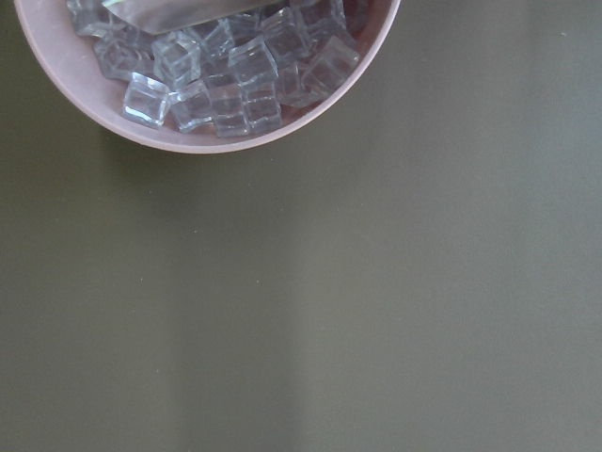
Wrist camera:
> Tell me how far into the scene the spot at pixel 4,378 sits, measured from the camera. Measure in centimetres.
33.4 centimetres from the camera.
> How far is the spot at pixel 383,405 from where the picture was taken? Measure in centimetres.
Around 31.0 centimetres.
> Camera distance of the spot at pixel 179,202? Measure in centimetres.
31.4 centimetres from the camera.
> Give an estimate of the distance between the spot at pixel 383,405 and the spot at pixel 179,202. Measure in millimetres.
206 millimetres or so.
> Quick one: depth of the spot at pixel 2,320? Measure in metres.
About 0.331 metres.
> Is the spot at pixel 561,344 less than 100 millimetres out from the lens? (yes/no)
no
